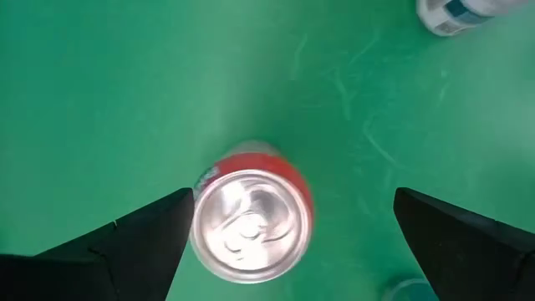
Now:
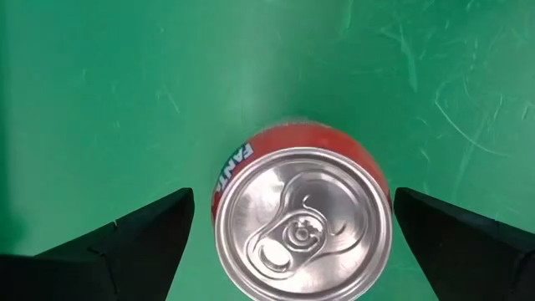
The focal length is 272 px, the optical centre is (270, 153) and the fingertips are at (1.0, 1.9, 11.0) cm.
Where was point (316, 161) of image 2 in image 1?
[263, 179]
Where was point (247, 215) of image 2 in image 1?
[213, 215]
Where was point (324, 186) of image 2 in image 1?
[267, 195]
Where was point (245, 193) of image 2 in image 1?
[212, 200]
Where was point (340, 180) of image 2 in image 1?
[278, 192]
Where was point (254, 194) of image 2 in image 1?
[219, 201]
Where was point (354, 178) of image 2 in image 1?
[288, 191]
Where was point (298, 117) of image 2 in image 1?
[258, 141]
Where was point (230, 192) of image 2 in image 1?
[200, 200]
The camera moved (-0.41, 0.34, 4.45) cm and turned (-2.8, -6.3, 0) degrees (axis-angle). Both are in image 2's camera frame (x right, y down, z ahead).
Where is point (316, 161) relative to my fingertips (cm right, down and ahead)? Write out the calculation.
In image 1: (263, 179)
Lens distortion: small
With the camera's turn undone = (263, 179) rotated by (2.8, 6.3, 0) degrees = (293, 166)
Shift in x = 293 - 316 = -23 px
Pixels from centre = 293 - 270 = 23 px
Depth = (focal length · move right - pixels from centre · move ahead) / shift = (272 · (-0.41) - 23 · 4.45) / (-23) = (-111.52 - 102.35) / (-23) = -213.87 / (-23) = 9.3 cm
Right of the camera = (x - centre x) · depth / focal length = (316 - 270) · 9.3 / 272 = 1.6 cm
Down from the camera = (y - centre y) · depth / focal length = (161 - 153) · 9.3 / 272 = 0.3 cm
Offset = (right, down, depth) - fingertips = (1.6, 0.3, 9.3) - (1.0, 1.9, 11.0) = (0.6, -1.6, -1.7) cm
Between the fingers? no
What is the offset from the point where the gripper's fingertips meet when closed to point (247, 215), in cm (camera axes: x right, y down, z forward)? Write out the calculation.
In image 1: (213, 215)
Lens distortion: small, but there's too little parallax to triangulate reliably
Estimated depth ≈ 10.7 cm
Right of the camera = (x - centre x) · depth / focal length = (247 - 270) · 10.7 / 272 = -0.9 cm
Down from the camera = (y - centre y) · depth / focal length = (215 - 153) · 10.7 / 272 = 2.4 cm
Offset = (right, down, depth) - fingertips = (-0.9, 2.4, 10.7) - (1.0, 1.9, 11.0) = (-1.9, 0.5, -0.3) cm
Between the fingers? yes
